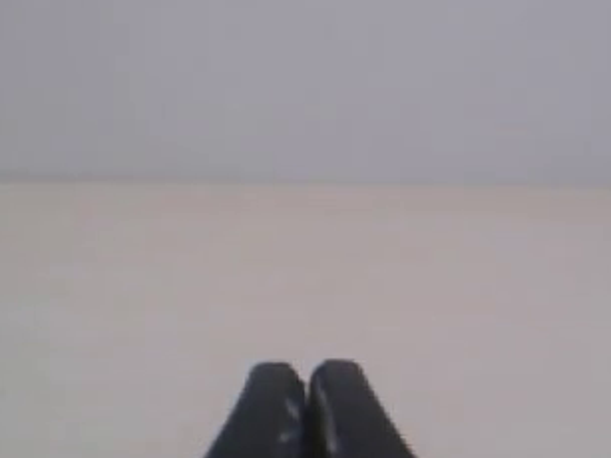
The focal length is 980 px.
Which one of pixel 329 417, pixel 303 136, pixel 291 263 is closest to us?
pixel 329 417

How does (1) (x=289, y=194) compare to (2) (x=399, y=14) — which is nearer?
(2) (x=399, y=14)

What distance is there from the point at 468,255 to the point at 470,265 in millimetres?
11

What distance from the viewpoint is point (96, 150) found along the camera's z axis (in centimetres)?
68.4

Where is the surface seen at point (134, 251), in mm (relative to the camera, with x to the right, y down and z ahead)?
(-107, 14, 618)

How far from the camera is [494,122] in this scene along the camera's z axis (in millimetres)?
660

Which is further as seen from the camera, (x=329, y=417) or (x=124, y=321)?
(x=124, y=321)

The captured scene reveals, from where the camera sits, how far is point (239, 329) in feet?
1.794

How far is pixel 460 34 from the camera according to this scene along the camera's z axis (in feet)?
2.061

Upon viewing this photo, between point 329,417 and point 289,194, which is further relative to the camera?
point 289,194

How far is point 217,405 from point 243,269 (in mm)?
127

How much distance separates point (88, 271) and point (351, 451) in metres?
0.519

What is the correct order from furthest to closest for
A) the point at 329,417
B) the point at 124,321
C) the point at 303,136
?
the point at 303,136 → the point at 124,321 → the point at 329,417

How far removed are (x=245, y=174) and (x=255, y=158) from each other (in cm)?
1.5

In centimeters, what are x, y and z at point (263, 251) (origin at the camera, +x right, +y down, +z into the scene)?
(-2.6, 1.4, 62.0)

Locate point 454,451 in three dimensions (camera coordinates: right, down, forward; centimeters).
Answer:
(6.9, 10.2, 46.5)

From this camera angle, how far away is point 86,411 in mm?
486

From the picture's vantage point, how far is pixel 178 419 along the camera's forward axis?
1.577 ft

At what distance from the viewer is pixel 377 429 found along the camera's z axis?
0.100 metres

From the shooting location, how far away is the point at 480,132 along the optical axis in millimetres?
665

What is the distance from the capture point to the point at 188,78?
652 mm

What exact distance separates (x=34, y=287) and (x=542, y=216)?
333 millimetres

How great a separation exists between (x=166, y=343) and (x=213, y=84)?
19.8cm
